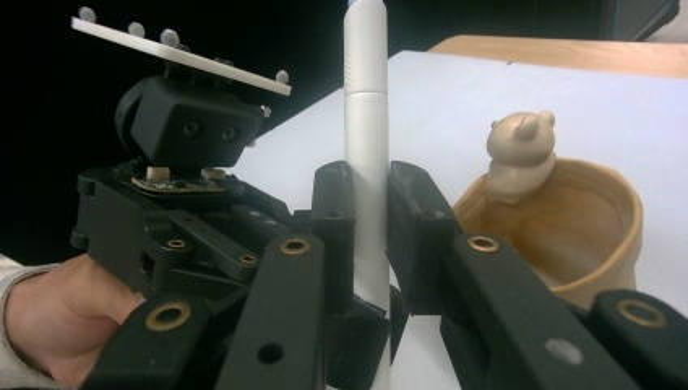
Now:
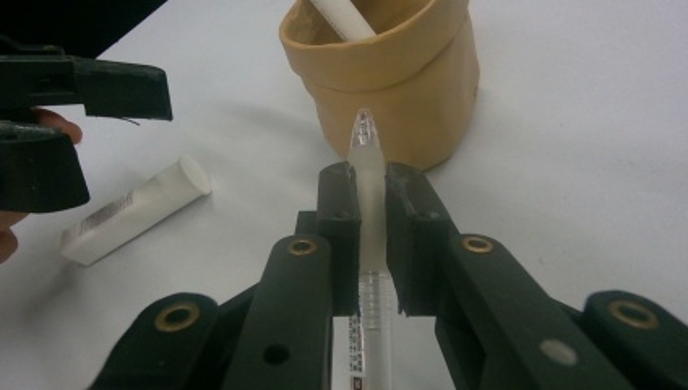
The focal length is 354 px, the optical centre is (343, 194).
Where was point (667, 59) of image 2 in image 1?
out of view
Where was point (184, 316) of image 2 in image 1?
on the gripper
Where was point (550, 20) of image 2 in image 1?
out of view
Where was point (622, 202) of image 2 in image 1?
out of view
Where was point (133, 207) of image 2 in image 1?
hidden
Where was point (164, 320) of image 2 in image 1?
on the gripper
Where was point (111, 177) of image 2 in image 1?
hidden
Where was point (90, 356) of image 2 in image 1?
out of view
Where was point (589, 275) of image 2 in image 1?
out of view
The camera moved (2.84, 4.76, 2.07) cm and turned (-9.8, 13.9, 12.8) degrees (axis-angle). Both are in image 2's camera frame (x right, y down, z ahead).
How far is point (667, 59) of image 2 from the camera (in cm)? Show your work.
In image 1: out of view, so can't triangulate
Estimated depth ≈ 16.2 cm
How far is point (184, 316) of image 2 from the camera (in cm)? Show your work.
In image 1: it moves with the camera, so can't triangulate
Estimated depth ≈ 5.5 cm
